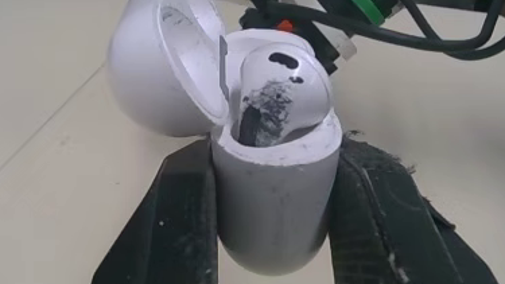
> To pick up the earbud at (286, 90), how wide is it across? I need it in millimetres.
14 mm
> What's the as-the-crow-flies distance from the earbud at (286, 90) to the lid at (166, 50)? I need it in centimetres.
2.2 cm
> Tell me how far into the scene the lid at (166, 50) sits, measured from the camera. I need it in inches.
3.5 in
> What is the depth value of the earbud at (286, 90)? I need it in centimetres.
8.0 cm
